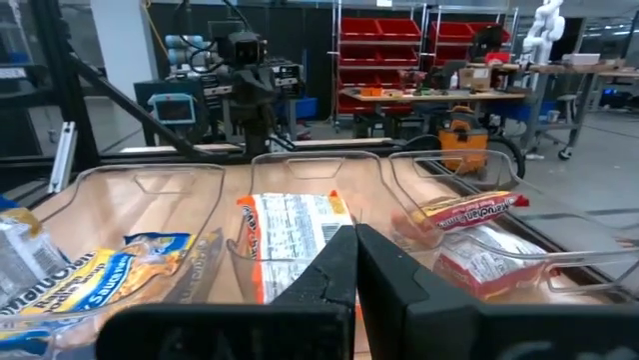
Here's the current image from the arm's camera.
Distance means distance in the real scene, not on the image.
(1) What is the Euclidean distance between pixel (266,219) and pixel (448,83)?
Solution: ~3.36 m
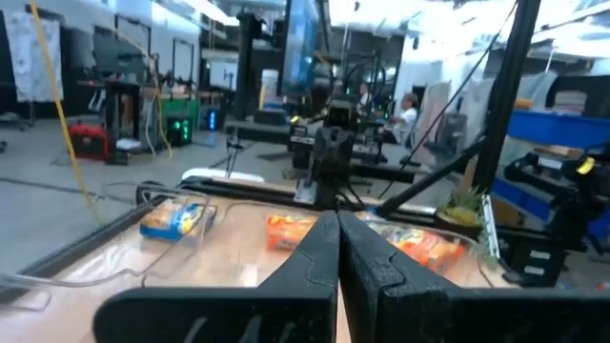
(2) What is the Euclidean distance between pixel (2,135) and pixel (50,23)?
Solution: ~1.64 m
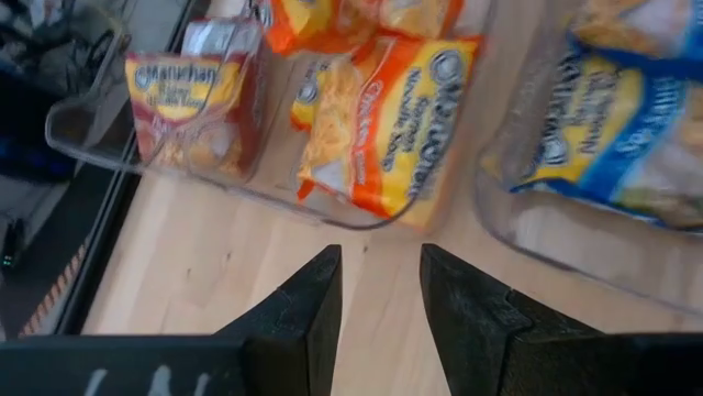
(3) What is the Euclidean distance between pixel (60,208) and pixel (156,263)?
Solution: ~2.15 m
